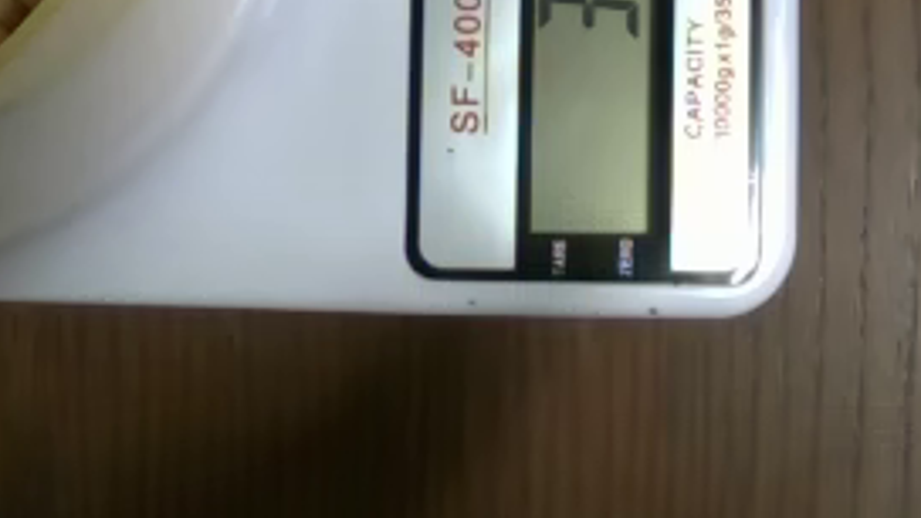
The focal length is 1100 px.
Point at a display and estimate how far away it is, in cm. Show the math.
Position in the image: (597, 69)
Edge pixels: (529, 69), (655, 70)
Size in the image = sqrt((655 - 529)**2 + (70 - 69)**2) = 126 px
Real size ~ 2.0 cm
Depth = focal length * real size / size in the image = 1100 * 2.0 / 126 = 17.5 cm
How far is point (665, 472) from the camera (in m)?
0.188
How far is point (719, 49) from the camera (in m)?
0.175
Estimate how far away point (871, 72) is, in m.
0.190
